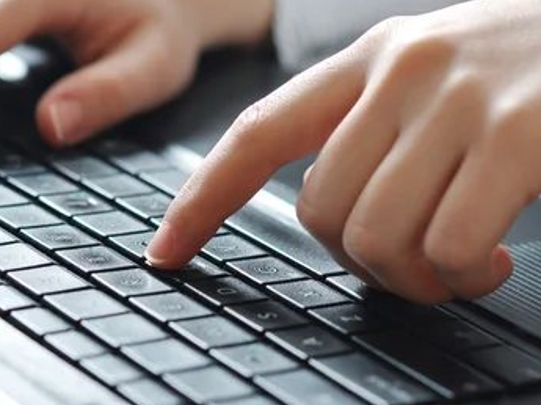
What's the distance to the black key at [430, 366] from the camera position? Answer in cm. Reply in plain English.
The depth of the black key at [430, 366] is 48.5 cm.
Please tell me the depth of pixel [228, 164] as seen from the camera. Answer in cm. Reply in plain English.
In camera coordinates, pixel [228, 164] has a depth of 54.5 cm.
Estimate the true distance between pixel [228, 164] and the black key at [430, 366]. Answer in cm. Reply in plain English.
Pixel [228, 164] and the black key at [430, 366] are 8.9 cm apart.
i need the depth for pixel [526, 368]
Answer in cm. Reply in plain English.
Looking through the camera, pixel [526, 368] is about 48.6 cm away.
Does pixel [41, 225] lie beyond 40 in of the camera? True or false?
false
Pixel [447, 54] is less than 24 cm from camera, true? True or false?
false
